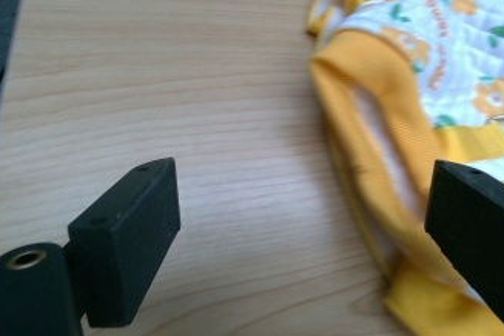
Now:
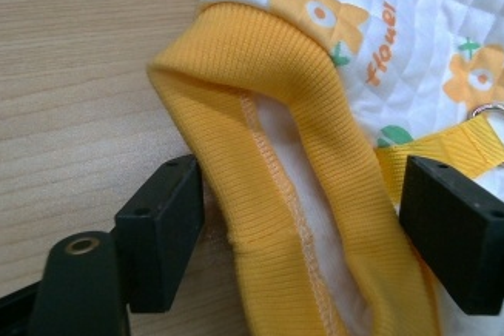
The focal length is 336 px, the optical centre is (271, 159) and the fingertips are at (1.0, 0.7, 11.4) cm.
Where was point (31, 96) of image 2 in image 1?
[203, 79]
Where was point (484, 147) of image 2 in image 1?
[499, 142]
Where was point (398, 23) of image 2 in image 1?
[447, 55]
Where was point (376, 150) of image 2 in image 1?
[435, 129]
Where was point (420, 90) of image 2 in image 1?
[457, 100]
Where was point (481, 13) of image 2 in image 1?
[494, 57]
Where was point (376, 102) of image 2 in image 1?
[433, 101]
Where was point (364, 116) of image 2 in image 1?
[426, 107]
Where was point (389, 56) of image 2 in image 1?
[443, 73]
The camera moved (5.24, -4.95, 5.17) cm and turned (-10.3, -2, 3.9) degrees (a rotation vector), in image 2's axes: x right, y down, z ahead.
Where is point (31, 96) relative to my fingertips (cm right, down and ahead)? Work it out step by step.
In image 1: (203, 79)
Lens distortion: small
Without the rotation = (203, 79) rotated by (10.3, 2, -3.9) degrees = (204, 17)
Shift in x = 204 - 31 = 173 px
Pixels from centre = 204 - 271 = -67 px
Depth = (focal length * move right - pixels from centre * move ahead) / shift = (336 * 5.24 - (-67) * 5.17) / 173 = (1760.64 - (-346.39)) / 173 = 2107.03 / 173 = 12.2 cm
Right of the camera = (x - centre x) * depth / focal length = (31 - 271) * 12.2 / 336 = -8.7 cm
Down from the camera = (y - centre y) * depth / focal length = (96 - 159) * 12.2 / 336 = -2.3 cm
Offset = (right, down, depth) - fingertips = (-8.7, -2.3, 12.2) - (1.0, 0.7, 11.4) = (-9.7, -3.0, 0.8) cm
If I closed now, would that point be between the fingertips? no
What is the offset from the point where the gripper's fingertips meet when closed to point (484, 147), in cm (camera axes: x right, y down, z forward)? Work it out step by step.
In image 1: (499, 142)
Lens distortion: small
Without the rotation = (499, 142) rotated by (10.3, 2, -3.9) degrees = (520, 62)
Shift in y = 62 - 147 = -85 px
Pixels from centre = 62 - 159 = -97 px
Depth = (focal length * move down - pixels from centre * move ahead) / shift = (336 * (-4.95) - (-97) * 5.17) / (-85) = (-1663.2 - (-501.49)) / (-85) = -1161.71 / (-85) = 13.7 cm
Right of the camera = (x - centre x) * depth / focal length = (484 - 271) * 13.7 / 336 = 8.7 cm
Down from the camera = (y - centre y) * depth / focal length = (147 - 159) * 13.7 / 336 = -0.5 cm
Offset = (right, down, depth) - fingertips = (8.7, -0.5, 13.7) - (1.0, 0.7, 11.4) = (7.7, -1.2, 2.3) cm
If I closed now, would that point be between the fingertips? no
